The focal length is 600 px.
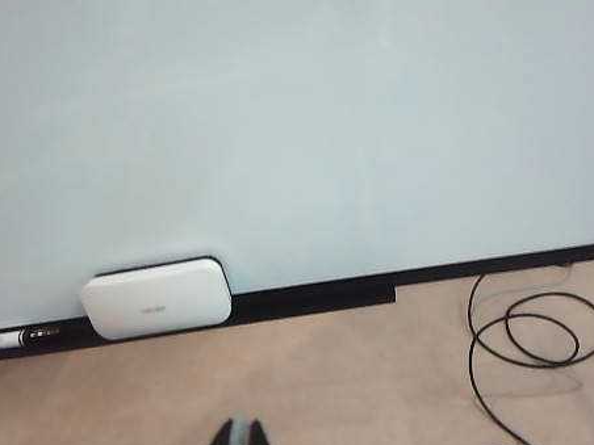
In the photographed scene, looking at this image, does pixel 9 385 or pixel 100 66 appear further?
pixel 9 385

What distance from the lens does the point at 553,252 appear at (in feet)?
1.650

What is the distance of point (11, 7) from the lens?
43.4 cm

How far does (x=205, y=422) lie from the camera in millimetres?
1362

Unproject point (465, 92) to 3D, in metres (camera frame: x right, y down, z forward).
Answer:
(0.125, -0.096, 0.439)

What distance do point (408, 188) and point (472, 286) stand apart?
113.4 cm

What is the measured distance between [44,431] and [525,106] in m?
1.411

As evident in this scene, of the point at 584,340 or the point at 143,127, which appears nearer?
the point at 143,127

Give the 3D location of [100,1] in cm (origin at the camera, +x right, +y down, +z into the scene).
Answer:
(-14.1, -15.9, 42.6)

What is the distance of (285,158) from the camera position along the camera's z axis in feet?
1.564

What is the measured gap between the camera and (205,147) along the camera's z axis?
477 mm

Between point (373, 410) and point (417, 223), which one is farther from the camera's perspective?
point (373, 410)

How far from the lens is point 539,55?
42.2cm

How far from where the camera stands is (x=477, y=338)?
1.376m

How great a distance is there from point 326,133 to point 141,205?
0.561 ft

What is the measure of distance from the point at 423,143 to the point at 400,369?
987 mm

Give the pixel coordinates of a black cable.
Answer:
[528,331]

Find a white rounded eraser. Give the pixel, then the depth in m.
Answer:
(157, 297), 0.522 m

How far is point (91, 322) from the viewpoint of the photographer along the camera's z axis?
0.566 meters
